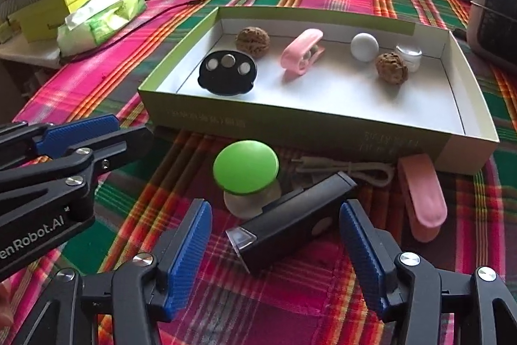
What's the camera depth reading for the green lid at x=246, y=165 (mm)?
Close to 139mm.
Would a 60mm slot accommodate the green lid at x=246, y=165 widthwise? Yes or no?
Yes
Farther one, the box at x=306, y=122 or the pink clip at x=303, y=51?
The pink clip, I'd say.
